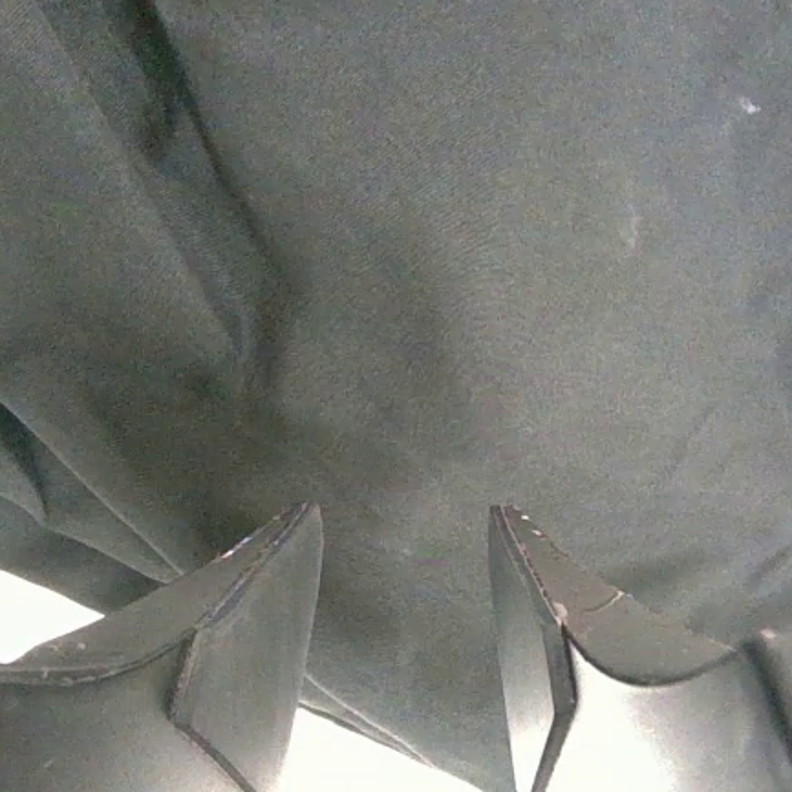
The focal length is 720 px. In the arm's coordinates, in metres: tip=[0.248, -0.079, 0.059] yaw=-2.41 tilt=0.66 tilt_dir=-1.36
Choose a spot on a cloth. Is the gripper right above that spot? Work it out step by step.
Cloth: at (547, 267)
Going straight down, the gripper lands at: (359, 454)
Error right in the image ≈ 0.047 m
Error up in the image ≈ 0.046 m
Image right, in the arm's axes = (cos(yaw), sin(yaw)) = (cos(-2.41), sin(-2.41)) = (-0.744, -0.668)
Image up, in the arm's axes = (-sin(yaw), cos(yaw)) = (0.668, -0.744)
Move = error right · image right + error up · image up = 0.047 · (-0.744, -0.668) + 0.046 · (0.668, -0.744) = (-0.004, -0.066) m
Goal = tip + move = (0.248, -0.079) + (-0.004, -0.066) = (0.244, -0.145) m
Length of the move = √((-0.004)² + (-0.066)²) = 0.066 m
Lined up (within 0.02 m)? 0.066 ≥ 0.02, so no
